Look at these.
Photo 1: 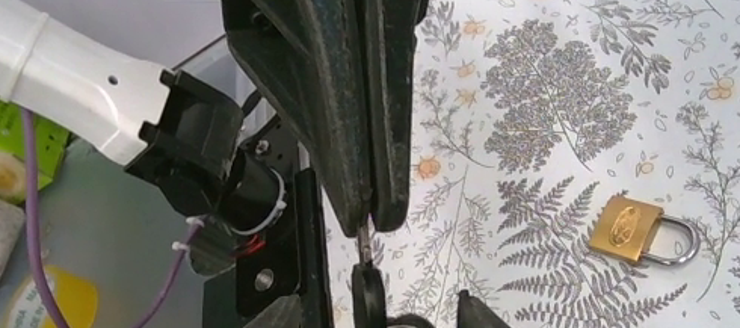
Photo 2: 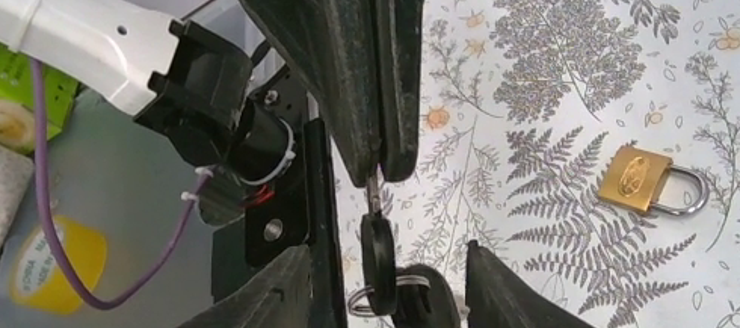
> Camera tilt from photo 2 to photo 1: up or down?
up
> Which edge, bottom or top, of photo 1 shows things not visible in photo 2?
top
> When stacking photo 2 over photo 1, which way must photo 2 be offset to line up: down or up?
down
